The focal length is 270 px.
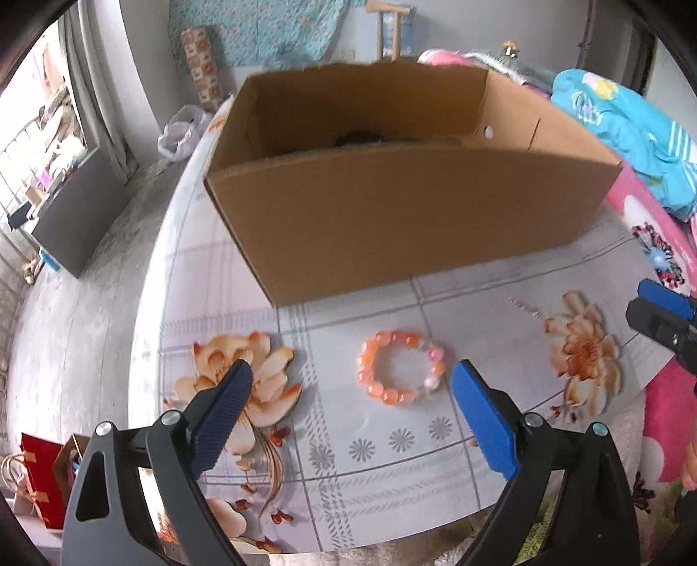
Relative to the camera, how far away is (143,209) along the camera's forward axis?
1023 millimetres

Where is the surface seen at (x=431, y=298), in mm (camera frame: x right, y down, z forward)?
(60, 4, 191)

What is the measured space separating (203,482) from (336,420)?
103 mm

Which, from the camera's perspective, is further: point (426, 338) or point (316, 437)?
point (426, 338)

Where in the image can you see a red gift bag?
[42, 475]

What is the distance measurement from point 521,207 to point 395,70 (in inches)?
8.78

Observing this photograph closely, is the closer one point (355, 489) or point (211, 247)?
point (355, 489)

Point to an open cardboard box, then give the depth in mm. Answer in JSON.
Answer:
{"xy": [392, 209], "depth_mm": 128}

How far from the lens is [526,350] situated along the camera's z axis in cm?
16.5

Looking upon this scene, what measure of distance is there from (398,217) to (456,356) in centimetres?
10.1

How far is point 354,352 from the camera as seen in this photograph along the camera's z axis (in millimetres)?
174

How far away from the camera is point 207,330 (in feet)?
0.60

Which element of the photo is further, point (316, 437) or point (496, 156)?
point (316, 437)

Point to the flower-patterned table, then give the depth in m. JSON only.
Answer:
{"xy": [375, 305], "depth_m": 0.190}

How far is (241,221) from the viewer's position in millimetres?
115

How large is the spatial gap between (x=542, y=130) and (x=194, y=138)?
1.65m

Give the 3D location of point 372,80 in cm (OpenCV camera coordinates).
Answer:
(2.7, -24.3, 23.3)

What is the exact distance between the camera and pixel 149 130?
3.535 feet

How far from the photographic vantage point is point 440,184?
0.12 metres

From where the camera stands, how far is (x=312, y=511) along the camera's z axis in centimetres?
12.1
